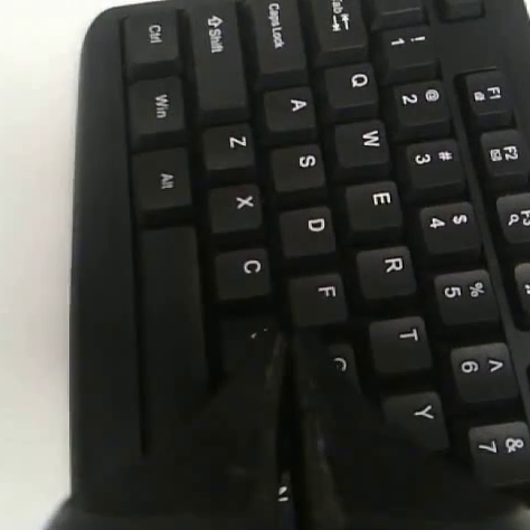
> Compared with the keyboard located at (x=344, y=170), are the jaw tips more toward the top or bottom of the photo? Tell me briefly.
The jaw tips are closer to the bottom edge than the keyboard located at (x=344, y=170).
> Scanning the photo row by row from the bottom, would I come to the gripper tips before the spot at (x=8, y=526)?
No.
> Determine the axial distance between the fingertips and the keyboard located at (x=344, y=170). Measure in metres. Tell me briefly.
About 0.053 meters along the axis.
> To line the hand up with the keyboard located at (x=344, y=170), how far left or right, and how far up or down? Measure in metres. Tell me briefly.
Approximately 0.017 meters to the right and 0.039 meters up.
